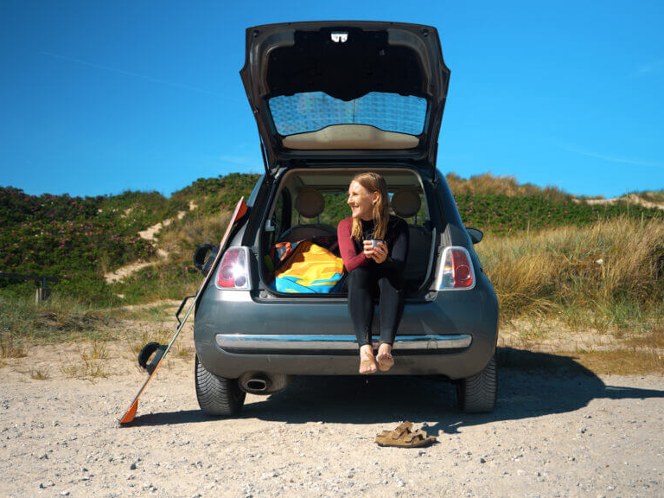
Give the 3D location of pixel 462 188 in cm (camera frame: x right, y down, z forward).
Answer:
(722, -333, 3165)

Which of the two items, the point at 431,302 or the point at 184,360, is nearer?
the point at 431,302

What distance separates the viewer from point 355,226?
3605 mm

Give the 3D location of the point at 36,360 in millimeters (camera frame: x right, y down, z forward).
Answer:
(-3175, 1206, 6400)

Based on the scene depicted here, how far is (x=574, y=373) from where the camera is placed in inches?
205

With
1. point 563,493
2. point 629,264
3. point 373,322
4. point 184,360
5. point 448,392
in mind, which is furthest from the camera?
point 629,264

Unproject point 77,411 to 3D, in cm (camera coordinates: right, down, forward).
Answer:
(-177, 113, 411)

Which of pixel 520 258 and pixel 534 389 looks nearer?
pixel 534 389

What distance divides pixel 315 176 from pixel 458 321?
8.13ft

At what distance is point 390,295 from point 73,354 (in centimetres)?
501

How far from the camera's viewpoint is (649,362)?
5458 mm

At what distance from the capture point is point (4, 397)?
455cm

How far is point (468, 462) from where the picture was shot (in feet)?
9.09

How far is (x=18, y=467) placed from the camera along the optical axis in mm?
2873

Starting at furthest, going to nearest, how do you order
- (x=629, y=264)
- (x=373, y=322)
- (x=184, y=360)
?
(x=629, y=264) → (x=184, y=360) → (x=373, y=322)

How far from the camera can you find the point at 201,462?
2.89 meters

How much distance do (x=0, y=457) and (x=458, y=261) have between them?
8.75ft

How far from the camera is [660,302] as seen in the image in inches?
333

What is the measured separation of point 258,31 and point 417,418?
8.88ft

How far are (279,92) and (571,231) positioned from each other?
8.76 m

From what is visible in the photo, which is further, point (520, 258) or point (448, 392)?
point (520, 258)

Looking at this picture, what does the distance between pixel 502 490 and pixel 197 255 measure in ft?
8.47

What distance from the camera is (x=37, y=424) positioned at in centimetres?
374
